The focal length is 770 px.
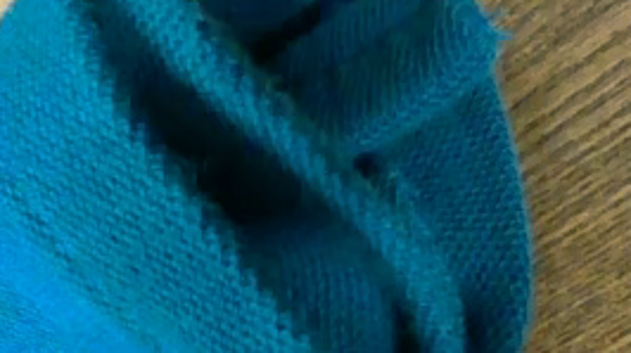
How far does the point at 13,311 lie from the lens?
113 millimetres

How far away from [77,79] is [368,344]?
38 mm

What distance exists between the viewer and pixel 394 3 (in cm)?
8.5

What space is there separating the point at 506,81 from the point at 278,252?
0.040 meters

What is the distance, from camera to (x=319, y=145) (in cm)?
7.7

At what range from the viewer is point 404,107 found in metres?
0.081

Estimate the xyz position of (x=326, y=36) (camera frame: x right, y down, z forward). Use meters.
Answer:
(0.001, -0.016, 0.086)

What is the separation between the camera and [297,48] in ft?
0.281

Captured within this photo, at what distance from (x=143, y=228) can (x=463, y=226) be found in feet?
0.111

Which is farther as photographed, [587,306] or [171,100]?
[587,306]

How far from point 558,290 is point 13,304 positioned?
2.95 inches

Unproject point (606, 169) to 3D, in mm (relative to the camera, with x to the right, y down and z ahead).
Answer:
(36, -1, 93)

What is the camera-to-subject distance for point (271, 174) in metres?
0.076

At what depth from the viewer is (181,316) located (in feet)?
0.243

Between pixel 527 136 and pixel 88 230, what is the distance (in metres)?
0.054

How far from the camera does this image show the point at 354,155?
8.0 centimetres

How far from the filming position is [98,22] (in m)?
0.077

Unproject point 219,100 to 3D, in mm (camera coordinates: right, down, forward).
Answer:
(-9, -7, 75)

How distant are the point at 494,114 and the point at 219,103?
3.2 cm
